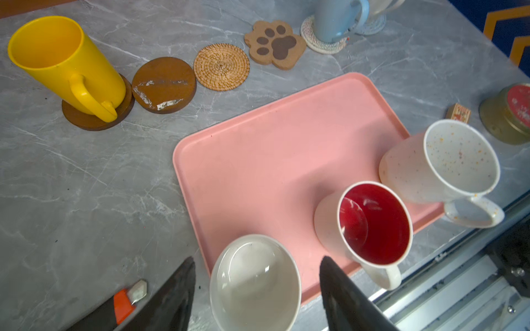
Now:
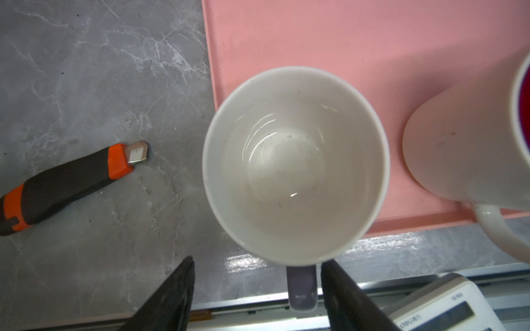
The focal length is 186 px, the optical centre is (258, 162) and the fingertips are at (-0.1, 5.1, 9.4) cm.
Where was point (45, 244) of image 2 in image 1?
out of view
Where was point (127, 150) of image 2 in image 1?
[130, 293]
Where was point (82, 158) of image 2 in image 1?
[88, 315]
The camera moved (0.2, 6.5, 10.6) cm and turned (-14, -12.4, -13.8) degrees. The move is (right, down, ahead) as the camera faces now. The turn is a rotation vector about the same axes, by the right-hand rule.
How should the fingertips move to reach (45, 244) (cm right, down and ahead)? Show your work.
Same point in image 1: out of view, so can't triangulate
Estimated depth ≈ 19.6 cm
Right of the camera ≈ -22.5 cm
Down from the camera ≈ 8.2 cm
Offset = (right, down, depth) − fingertips = (-22.5, 8.2, 19.6) − (-0.1, 5.1, 9.4) = (-22.4, 3.1, 10.2) cm
Would the fingertips close on that exact spot? no
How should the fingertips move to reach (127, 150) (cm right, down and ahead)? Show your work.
Same point in image 1: (130, 293)
Lens distortion: small, but non-square pixels can throw off triangulation
Estimated depth ≈ 18.7 cm
Right of the camera = (x − centre x) × depth ÷ focal length = (127 − 258) × 18.7 ÷ 186 = -13.2 cm
Down from the camera = (y − centre y) × depth ÷ focal length = (150 − 162) × 18.7 ÷ 186 = -1.2 cm
Offset = (right, down, depth) − fingertips = (-13.2, -1.2, 18.7) − (-0.1, 5.1, 9.4) = (-13.1, -6.3, 9.3) cm
Would the fingertips close on that exact spot? no
